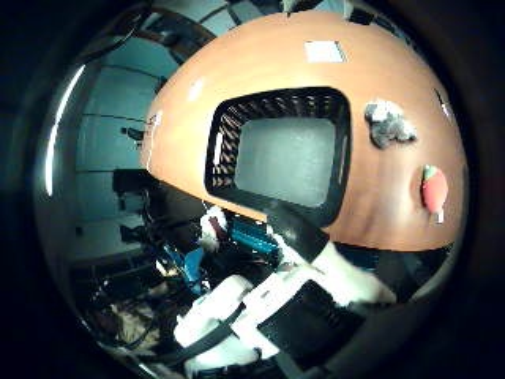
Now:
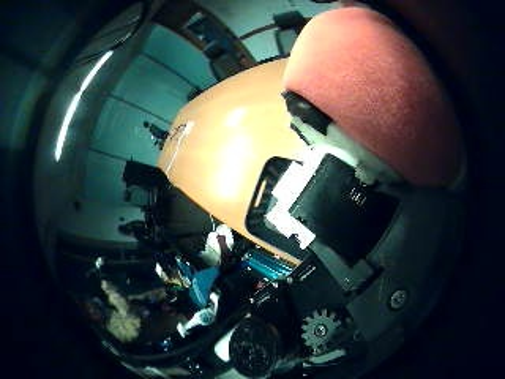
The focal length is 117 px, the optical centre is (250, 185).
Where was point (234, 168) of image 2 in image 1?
[199, 137]
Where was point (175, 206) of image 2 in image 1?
[171, 202]
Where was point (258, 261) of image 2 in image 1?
[240, 232]
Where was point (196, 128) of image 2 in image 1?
[165, 115]
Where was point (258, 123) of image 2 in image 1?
[216, 86]
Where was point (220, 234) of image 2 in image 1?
[211, 216]
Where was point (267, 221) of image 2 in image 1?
[237, 182]
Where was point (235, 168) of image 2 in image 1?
[200, 136]
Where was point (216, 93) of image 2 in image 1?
[179, 76]
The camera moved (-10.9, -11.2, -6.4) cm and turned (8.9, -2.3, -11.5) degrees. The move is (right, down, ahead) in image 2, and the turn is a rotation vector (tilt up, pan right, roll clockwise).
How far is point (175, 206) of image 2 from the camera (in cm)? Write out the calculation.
Match in image 1: (171, 202)
Lens distortion: too large to triangulate
Estimated depth ≈ 274.9 cm
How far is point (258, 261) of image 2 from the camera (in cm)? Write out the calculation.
Match in image 1: (240, 232)
Lens distortion: too large to triangulate
Estimated depth ≈ 53.8 cm
